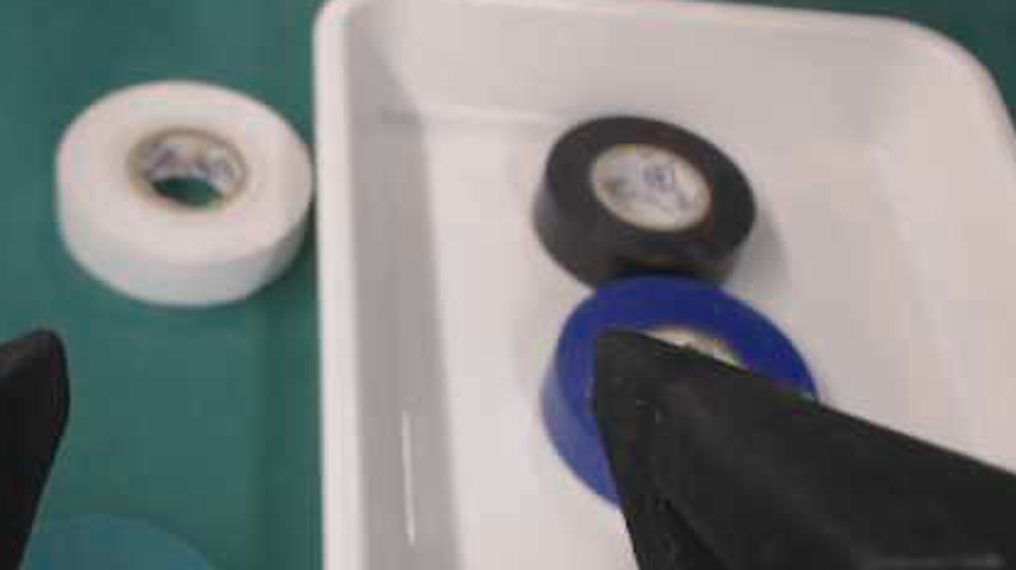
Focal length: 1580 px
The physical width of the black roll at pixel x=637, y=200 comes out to 6.7 cm.
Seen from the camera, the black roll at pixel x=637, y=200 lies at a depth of 49.3 cm.
